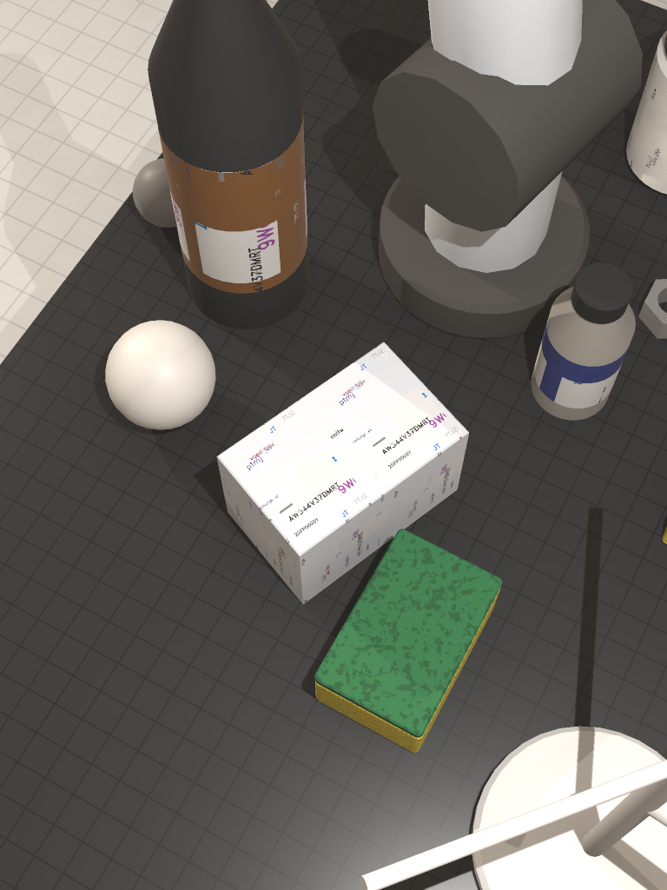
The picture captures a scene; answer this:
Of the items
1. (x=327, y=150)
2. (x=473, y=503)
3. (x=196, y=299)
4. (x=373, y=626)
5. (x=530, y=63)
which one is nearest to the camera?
(x=530, y=63)

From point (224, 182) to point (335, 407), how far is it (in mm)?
130

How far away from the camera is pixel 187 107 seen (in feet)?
1.962

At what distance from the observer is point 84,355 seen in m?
0.758

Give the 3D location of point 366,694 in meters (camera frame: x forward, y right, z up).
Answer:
(0.624, 0.017, -0.125)

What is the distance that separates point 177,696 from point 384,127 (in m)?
0.323

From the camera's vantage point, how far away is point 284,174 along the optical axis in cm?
65.3

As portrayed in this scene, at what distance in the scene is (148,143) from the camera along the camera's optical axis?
69.02 inches

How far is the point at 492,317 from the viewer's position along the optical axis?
738mm

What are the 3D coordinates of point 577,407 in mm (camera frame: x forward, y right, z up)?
(723, 142, 22)

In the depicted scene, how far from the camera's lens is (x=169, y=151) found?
640 millimetres

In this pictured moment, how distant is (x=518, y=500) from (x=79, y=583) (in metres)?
0.253

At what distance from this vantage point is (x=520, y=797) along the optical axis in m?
0.626

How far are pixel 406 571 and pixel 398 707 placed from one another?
0.072 m

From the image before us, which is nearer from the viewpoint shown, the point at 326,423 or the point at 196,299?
the point at 326,423

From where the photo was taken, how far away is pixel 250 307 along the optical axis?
744 millimetres

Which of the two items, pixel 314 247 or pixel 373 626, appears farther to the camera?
pixel 314 247
